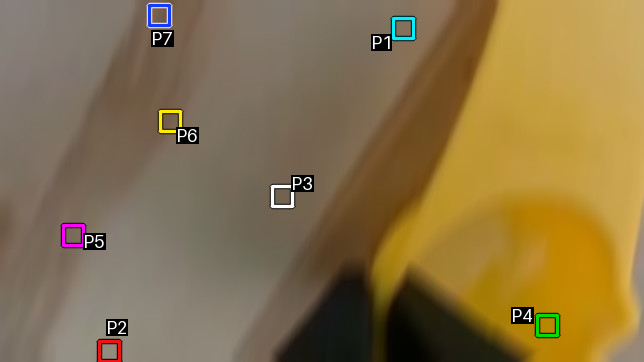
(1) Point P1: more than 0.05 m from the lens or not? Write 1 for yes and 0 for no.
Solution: 1
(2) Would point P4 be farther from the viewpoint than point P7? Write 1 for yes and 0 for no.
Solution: 1
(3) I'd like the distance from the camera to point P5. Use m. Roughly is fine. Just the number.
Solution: 0.09
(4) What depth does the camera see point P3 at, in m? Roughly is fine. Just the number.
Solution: 0.10
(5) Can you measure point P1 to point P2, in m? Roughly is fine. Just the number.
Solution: 0.08
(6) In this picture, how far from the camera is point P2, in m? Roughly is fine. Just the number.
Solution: 0.10
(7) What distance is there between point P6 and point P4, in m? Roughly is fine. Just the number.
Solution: 0.08
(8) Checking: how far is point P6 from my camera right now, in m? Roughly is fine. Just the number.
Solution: 0.09
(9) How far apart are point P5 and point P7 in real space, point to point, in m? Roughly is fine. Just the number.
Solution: 0.04
